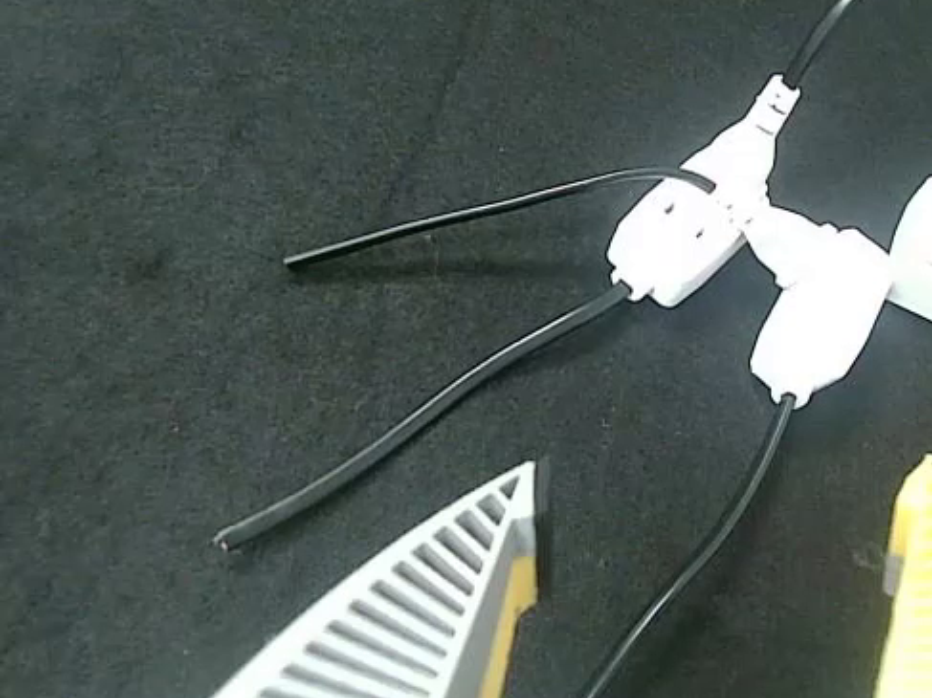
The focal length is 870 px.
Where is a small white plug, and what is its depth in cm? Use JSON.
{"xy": [831, 274], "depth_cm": 25.0}
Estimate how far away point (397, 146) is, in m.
0.272
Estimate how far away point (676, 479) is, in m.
0.238
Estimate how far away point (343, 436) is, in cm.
22.5
